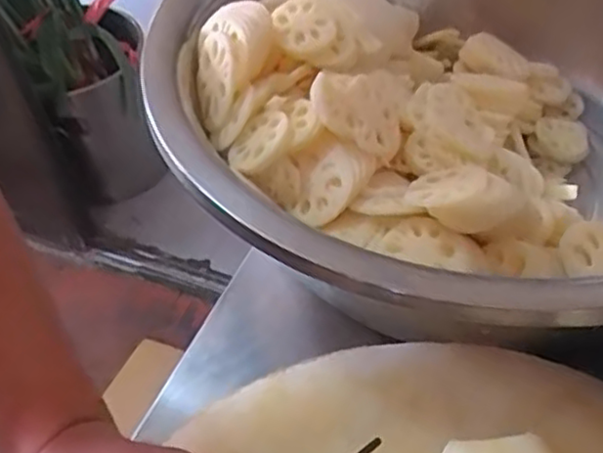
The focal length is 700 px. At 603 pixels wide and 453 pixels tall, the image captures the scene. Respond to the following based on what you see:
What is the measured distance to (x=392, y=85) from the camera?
586 millimetres

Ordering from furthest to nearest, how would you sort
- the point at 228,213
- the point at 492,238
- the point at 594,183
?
the point at 594,183 → the point at 492,238 → the point at 228,213

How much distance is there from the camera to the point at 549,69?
741 millimetres

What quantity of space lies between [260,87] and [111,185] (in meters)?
1.384

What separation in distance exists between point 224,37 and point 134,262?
1241mm

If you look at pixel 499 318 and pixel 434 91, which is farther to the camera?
pixel 434 91

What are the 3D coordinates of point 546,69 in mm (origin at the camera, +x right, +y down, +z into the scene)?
(263, -167, 739)

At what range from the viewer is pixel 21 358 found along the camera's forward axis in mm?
409

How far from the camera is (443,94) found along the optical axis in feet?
1.937

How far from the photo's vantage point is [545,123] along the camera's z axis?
69.5 cm

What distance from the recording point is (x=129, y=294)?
166.8cm

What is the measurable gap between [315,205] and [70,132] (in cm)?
137.8

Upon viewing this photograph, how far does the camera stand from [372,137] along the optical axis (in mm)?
511

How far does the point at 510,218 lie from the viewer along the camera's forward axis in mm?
476

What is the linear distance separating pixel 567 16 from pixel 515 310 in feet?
1.649

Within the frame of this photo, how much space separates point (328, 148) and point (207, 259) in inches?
49.10

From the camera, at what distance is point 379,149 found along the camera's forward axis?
0.516m

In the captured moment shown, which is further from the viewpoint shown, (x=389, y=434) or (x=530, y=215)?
(x=530, y=215)

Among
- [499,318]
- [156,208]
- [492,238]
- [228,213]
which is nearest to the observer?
[499,318]

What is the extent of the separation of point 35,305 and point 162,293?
4.097 feet

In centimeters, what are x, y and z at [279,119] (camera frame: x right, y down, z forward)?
(-1.6, -7.8, 52.3)

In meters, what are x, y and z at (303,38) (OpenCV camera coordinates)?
(0.003, -0.146, 0.561)

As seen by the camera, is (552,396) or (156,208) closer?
(552,396)
